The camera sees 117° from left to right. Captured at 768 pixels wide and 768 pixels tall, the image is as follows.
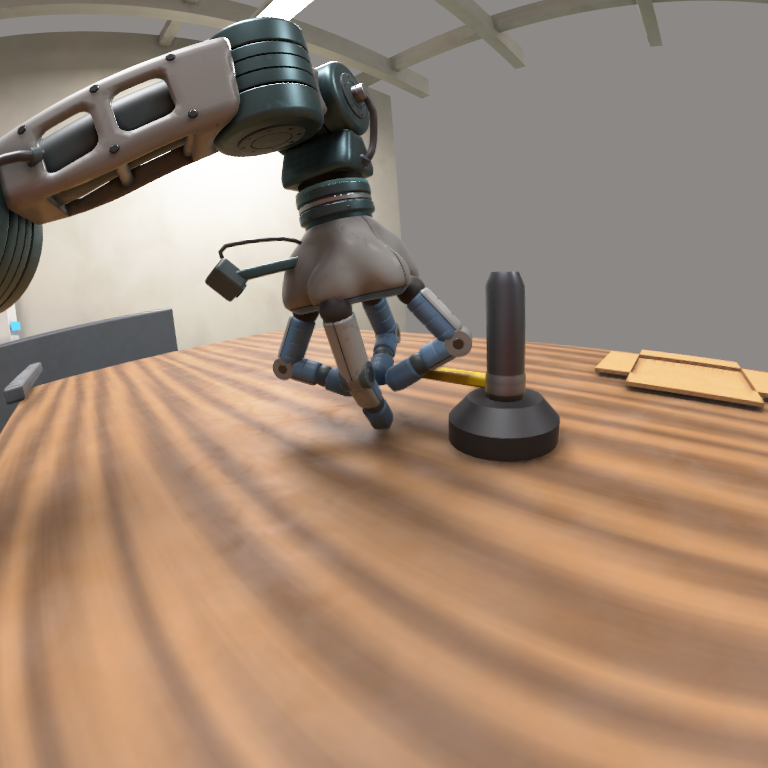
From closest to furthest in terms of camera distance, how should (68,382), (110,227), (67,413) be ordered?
(67,413), (68,382), (110,227)

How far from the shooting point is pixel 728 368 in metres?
0.41

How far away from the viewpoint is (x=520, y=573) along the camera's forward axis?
149 mm

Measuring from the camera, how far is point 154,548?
0.17 m

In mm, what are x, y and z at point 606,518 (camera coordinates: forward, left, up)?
(175, -123, -75)

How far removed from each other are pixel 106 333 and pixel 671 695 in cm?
220.2

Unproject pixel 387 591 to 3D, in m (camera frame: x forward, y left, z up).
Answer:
(0.147, -0.002, -0.090)

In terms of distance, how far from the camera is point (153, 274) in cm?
236.0

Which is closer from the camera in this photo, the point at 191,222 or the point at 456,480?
the point at 456,480

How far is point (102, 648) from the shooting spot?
0.10 m

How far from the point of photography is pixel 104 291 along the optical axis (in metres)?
2.10

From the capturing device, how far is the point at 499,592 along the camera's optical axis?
0.457 ft

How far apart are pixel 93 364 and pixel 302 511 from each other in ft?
6.55

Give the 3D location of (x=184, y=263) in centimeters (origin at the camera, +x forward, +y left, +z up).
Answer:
(252.6, 153.5, 92.7)

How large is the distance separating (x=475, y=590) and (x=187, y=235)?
3.08 m

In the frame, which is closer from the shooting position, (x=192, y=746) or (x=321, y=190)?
(x=192, y=746)

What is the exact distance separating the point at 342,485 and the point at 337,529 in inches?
1.90

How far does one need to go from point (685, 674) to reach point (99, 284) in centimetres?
301.0

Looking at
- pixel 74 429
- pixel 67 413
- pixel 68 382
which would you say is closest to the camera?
pixel 74 429

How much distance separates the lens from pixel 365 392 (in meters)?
0.28

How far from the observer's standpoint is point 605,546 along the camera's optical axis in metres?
0.15

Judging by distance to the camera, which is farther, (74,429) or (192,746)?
(74,429)

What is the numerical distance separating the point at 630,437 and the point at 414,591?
0.23 m
